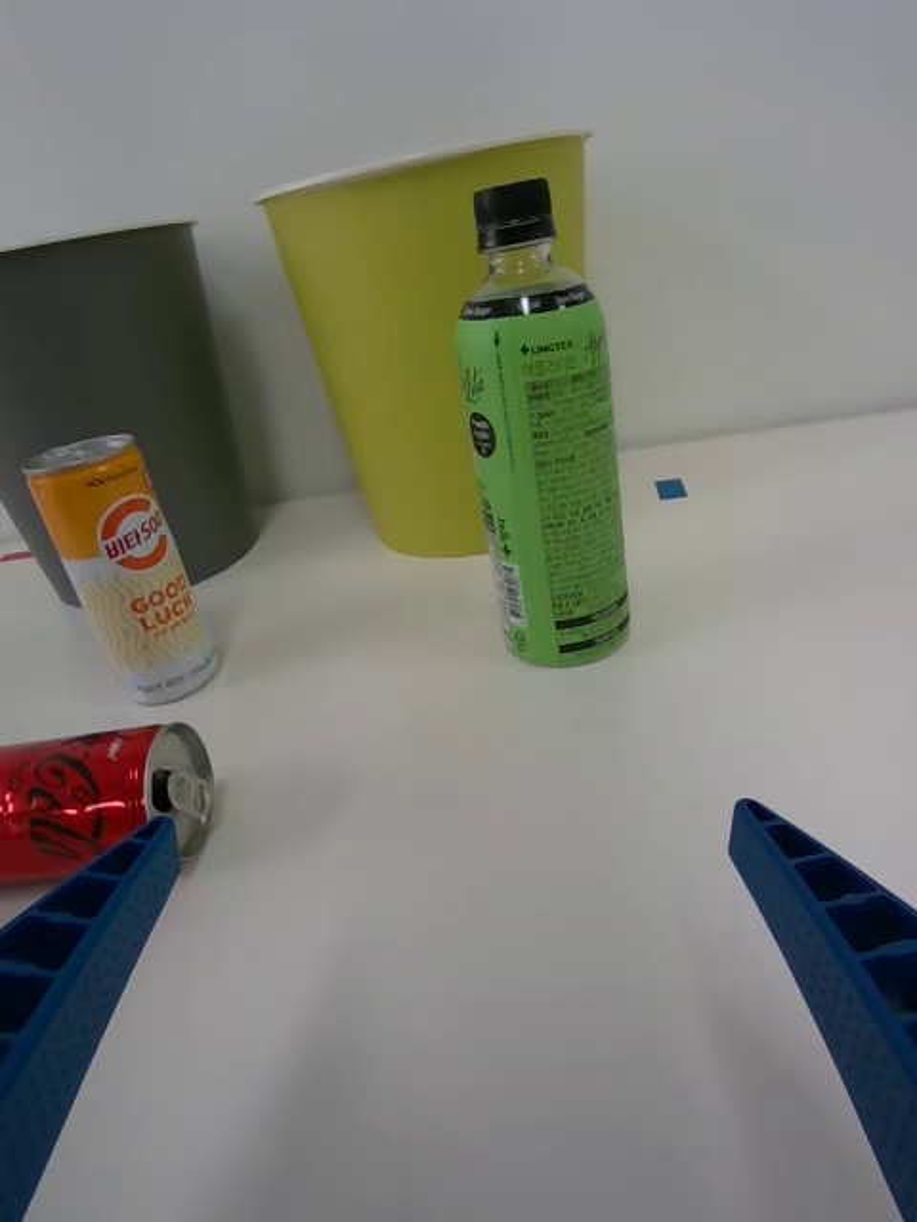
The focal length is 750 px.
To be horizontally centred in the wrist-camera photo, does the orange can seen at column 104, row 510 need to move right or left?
Right
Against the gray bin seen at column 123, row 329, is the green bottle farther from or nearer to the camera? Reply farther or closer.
Closer
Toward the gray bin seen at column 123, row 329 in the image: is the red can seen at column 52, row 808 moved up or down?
Up
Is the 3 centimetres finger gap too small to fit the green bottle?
Yes
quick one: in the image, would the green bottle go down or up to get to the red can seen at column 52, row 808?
Down
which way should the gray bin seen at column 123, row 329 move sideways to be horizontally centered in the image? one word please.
Right
